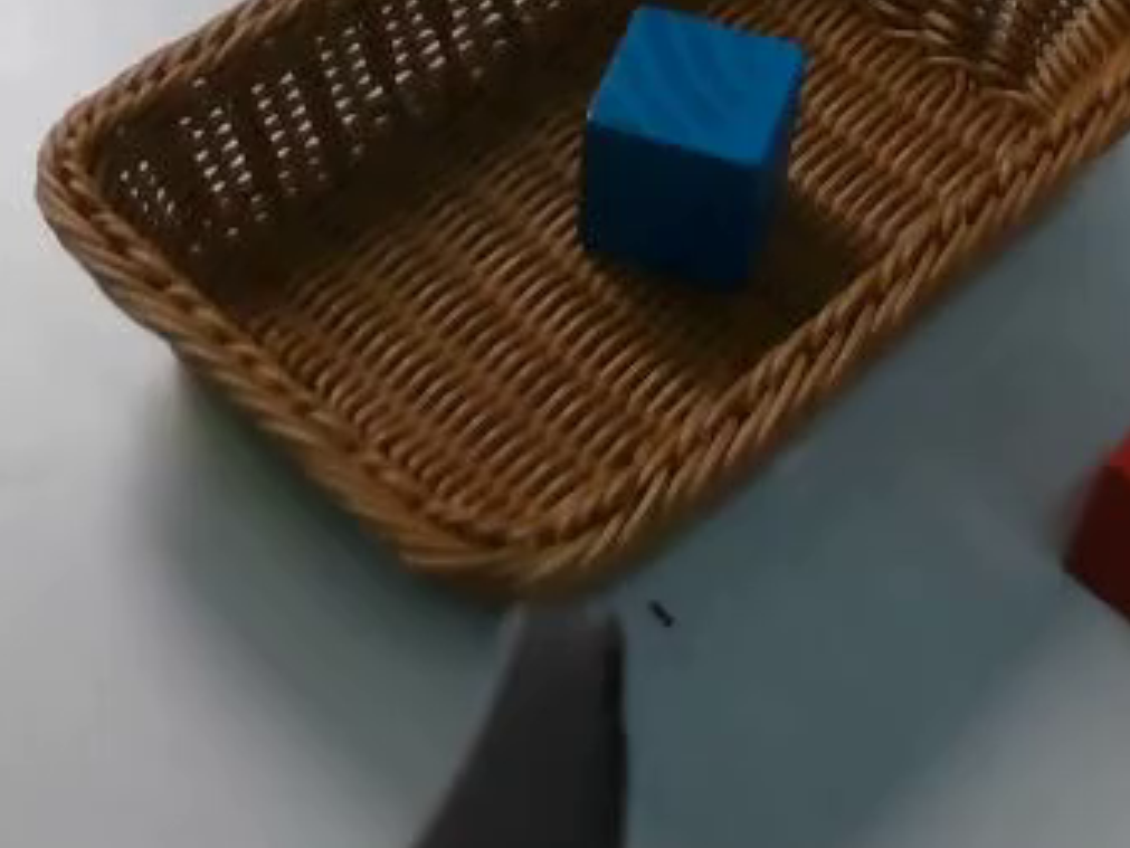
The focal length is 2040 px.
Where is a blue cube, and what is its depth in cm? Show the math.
Pixel: (695, 102)
Edges: (653, 269), (716, 26)
Size in the image = sqrt((716 - 653)**2 + (269 - 26)**2) = 251 px
Actual size ~ 7.0 cm
Depth = focal length * actual size / size in the image = 2040 * 7.0 / 251 = 56.9 cm
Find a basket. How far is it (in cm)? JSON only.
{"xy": [323, 192], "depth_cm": 59.0}
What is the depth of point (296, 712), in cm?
49.3
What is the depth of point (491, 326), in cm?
56.1
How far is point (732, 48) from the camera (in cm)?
56.0
